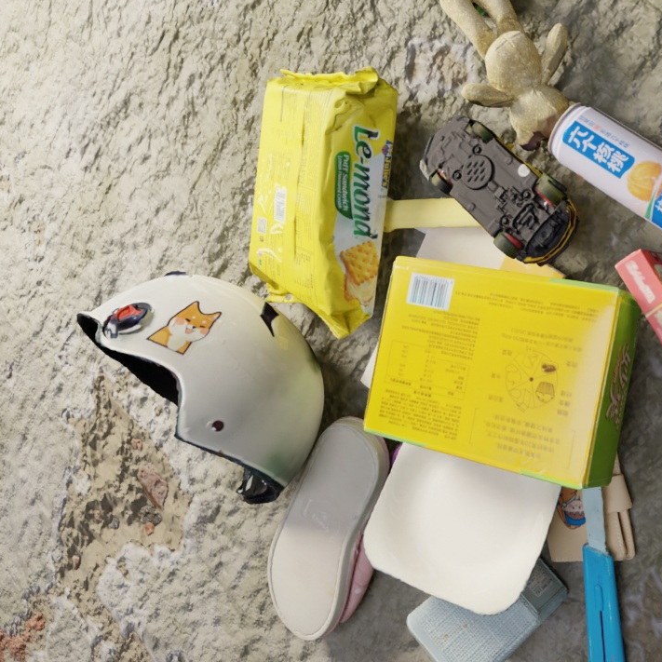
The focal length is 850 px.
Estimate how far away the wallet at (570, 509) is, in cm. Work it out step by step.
Edges: (616, 458), (615, 561)
Actual size ~ 9.2 cm
Size in the image = sqrt((616 - 615)**2 + (561 - 458)**2) = 103 px
Distance from the camera = focal length * actual size / size in the image = 850 * 9.2 / 103 = 75.9 cm
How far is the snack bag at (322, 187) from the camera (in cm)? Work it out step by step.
Edges: (367, 68), (337, 338)
Actual size ~ 26.1 cm
Size in the image = sqrt((367 - 337)**2 + (338 - 68)**2) = 272 px
Distance from the camera = focal length * actual size / size in the image = 850 * 26.1 / 272 = 81.6 cm
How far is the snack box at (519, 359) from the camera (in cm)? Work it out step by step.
Edges: (377, 348), (627, 394)
Actual size ~ 21.1 cm
Size in the image = sqrt((627 - 377)**2 + (394 - 348)**2) = 254 px
Distance from the camera = focal length * actual size / size in the image = 850 * 21.1 / 254 = 70.6 cm
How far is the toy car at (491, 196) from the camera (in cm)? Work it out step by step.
Edges: (439, 128), (564, 249)
Actual size ~ 14.5 cm
Size in the image = sqrt((564 - 439)**2 + (249 - 128)**2) = 174 px
Distance from the camera = focal length * actual size / size in the image = 850 * 14.5 / 174 = 70.8 cm
